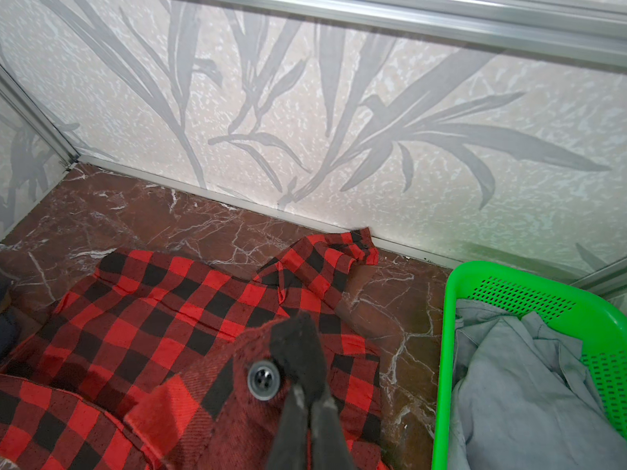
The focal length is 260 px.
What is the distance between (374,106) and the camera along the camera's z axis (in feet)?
1.226

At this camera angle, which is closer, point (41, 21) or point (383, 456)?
point (383, 456)

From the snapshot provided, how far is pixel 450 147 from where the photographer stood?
388 mm

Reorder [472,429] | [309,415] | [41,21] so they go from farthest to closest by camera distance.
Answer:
[41,21]
[472,429]
[309,415]

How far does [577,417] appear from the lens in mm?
362

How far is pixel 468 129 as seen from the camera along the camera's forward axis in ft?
1.186

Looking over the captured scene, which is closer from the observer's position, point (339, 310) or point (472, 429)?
point (472, 429)

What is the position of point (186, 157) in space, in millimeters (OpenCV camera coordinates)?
(-283, -162, 582)

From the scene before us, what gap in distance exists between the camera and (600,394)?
0.397 m

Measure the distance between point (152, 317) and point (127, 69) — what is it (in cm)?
40.1

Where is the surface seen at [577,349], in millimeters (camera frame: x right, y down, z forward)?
(423, 171, 437)

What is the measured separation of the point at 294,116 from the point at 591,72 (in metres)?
0.347

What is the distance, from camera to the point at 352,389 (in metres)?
0.426

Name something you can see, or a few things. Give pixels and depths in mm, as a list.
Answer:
- grey garment (529, 386): 391 mm
- green basket (549, 286): 423 mm

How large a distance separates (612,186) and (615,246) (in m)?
0.131

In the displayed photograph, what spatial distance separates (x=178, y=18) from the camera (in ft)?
1.162

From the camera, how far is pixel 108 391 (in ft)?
1.362

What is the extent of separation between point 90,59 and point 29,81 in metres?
0.220
